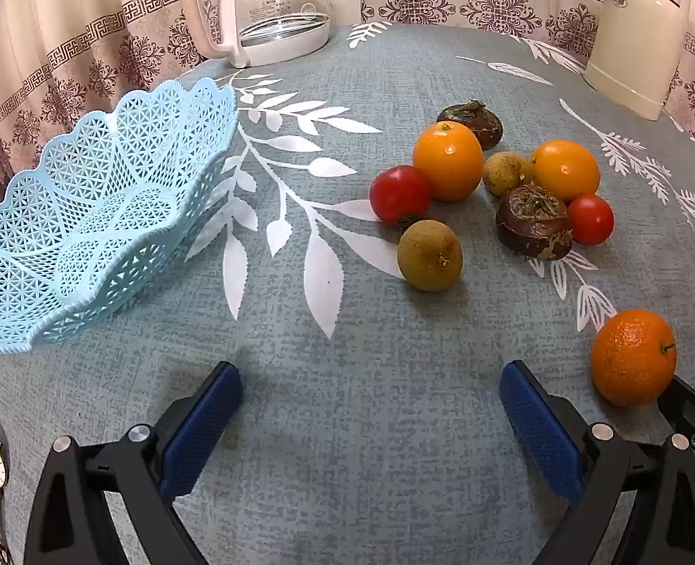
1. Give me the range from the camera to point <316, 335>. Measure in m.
roughly 0.122 m
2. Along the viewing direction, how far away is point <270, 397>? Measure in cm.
roughly 10.8 cm
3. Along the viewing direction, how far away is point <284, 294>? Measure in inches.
roughly 5.3 in
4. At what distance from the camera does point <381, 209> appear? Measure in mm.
roughly 141 mm
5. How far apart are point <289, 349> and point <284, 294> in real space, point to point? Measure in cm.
roughly 2.5 cm
